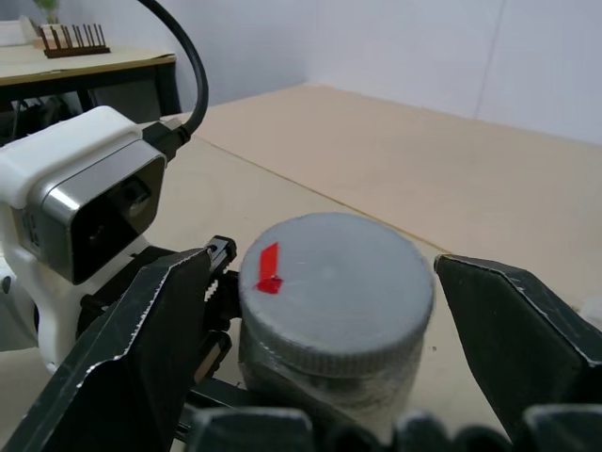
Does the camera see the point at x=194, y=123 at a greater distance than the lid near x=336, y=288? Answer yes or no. yes
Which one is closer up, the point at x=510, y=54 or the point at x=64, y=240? The point at x=64, y=240 is closer to the camera.
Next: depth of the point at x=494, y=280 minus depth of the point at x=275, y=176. Just about -37.5 centimetres.
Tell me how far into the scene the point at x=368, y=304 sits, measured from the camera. The camera is 8.8 centimetres from the point at x=368, y=304.
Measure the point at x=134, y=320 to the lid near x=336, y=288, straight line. Roughly 4.7 centimetres.
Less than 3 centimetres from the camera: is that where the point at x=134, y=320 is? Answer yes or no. no
